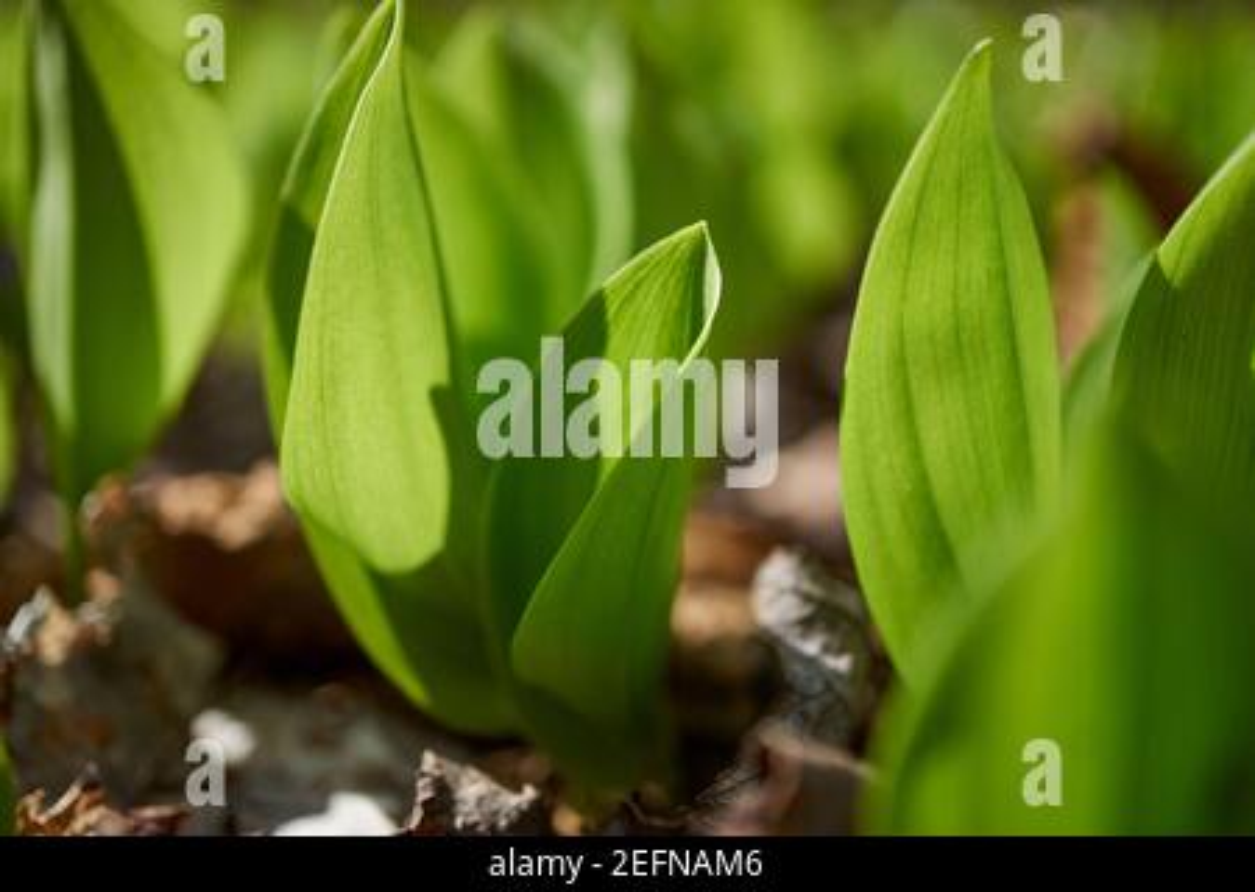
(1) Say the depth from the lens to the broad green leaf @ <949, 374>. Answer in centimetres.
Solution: 40.1 cm
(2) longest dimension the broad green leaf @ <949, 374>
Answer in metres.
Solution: 0.090 m
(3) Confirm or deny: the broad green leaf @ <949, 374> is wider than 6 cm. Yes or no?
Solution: no
